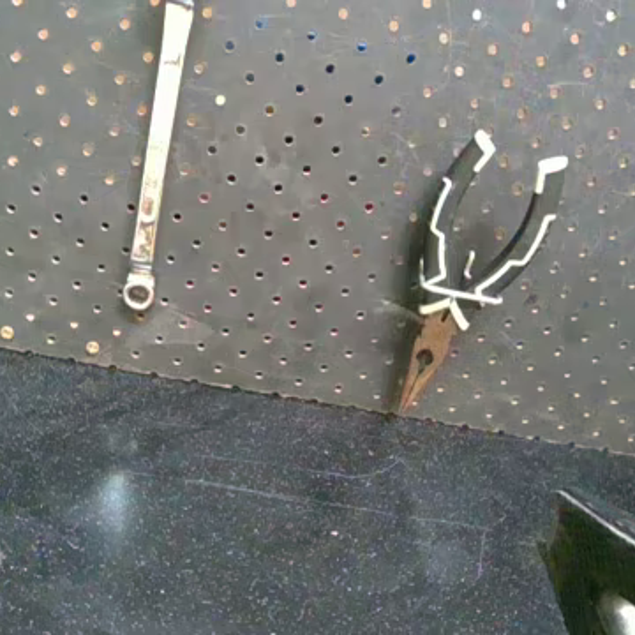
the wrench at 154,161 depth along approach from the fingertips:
0.230 metres.
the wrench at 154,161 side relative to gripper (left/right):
Left.
